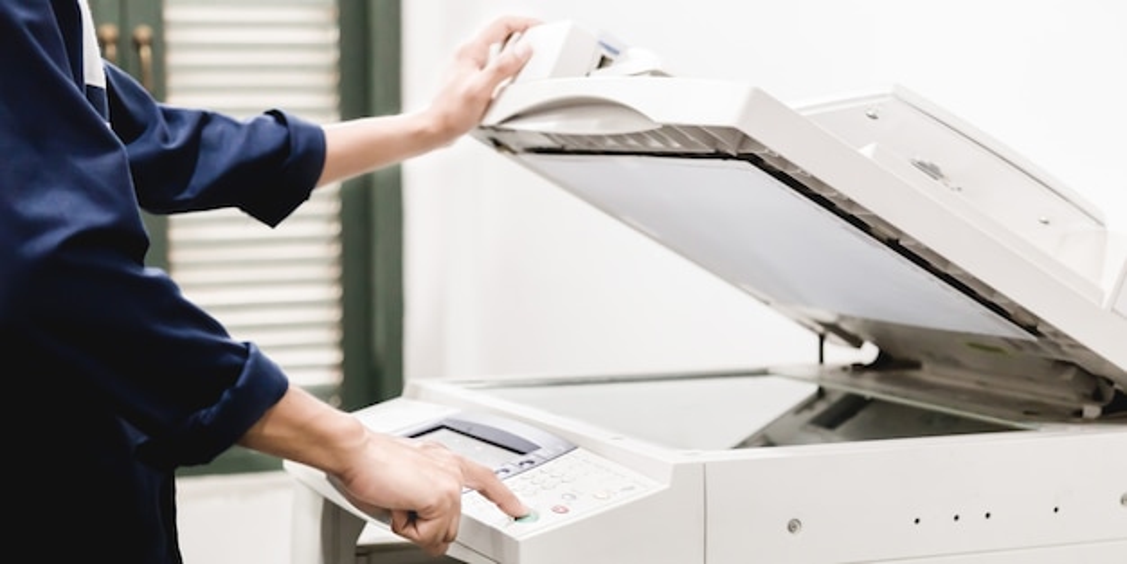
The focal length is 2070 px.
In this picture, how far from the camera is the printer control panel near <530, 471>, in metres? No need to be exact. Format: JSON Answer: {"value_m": 1.8}
